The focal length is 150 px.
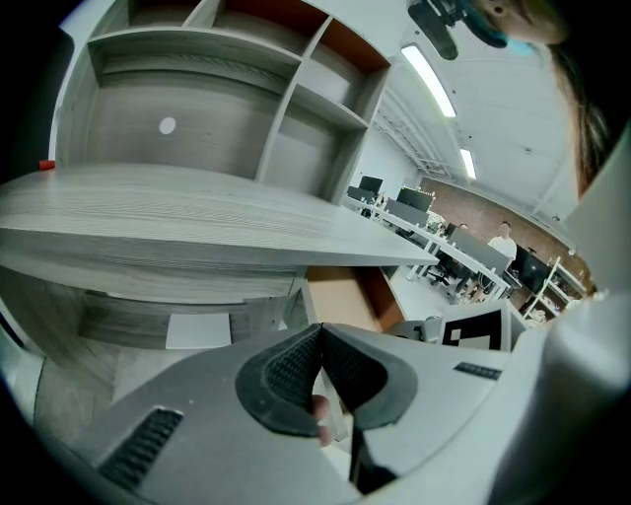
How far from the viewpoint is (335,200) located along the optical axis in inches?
19.35

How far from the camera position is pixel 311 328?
0.318 ft

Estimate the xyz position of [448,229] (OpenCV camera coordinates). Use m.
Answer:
(3.788, -0.641, 3.472)

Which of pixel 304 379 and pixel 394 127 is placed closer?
pixel 304 379

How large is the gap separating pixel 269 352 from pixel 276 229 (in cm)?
8.0

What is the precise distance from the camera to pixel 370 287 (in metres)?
0.306

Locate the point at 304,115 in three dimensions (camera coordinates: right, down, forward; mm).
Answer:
(-41, -436, 381)

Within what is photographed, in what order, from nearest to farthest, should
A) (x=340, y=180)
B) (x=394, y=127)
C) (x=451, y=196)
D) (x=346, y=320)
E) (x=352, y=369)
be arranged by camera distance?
(x=352, y=369) < (x=346, y=320) < (x=340, y=180) < (x=394, y=127) < (x=451, y=196)

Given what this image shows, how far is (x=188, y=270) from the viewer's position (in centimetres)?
10.1

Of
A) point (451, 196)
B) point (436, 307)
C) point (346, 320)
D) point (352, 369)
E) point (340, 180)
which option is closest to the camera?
point (352, 369)

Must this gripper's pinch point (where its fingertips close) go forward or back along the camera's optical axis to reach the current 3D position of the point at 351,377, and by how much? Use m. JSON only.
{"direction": "back", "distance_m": 0.042}

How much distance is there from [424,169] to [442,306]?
429.6 cm

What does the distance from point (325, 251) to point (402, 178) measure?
5239 mm

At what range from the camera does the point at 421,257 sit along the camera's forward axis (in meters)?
0.207

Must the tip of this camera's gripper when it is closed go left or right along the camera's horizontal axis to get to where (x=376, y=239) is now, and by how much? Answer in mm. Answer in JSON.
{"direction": "right", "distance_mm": 76}

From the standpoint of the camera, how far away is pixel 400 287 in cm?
178.6

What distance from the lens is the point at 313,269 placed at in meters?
0.279

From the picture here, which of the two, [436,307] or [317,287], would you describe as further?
[436,307]

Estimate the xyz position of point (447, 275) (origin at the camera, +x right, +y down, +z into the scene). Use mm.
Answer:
(2461, 460, 2278)

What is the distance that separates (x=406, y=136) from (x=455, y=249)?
3.144 m

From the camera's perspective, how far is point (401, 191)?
2.277 m

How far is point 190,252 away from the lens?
0.061 meters

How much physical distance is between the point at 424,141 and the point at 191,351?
4.659 meters

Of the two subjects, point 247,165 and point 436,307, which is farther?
point 436,307

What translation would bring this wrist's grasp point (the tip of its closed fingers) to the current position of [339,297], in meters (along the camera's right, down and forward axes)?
(0.034, 0.032, 0.158)

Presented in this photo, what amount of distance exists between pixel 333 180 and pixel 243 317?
0.583 m

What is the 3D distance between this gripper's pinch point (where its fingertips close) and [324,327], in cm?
1.3
